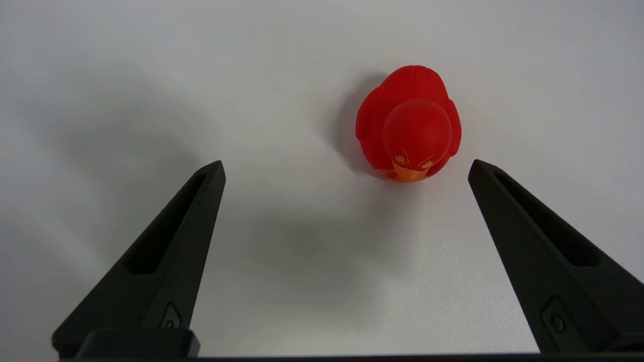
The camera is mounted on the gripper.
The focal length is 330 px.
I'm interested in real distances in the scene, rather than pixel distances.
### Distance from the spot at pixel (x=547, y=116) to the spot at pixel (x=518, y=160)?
About 1 inch.

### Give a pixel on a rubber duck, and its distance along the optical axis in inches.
(x=409, y=125), 5 inches

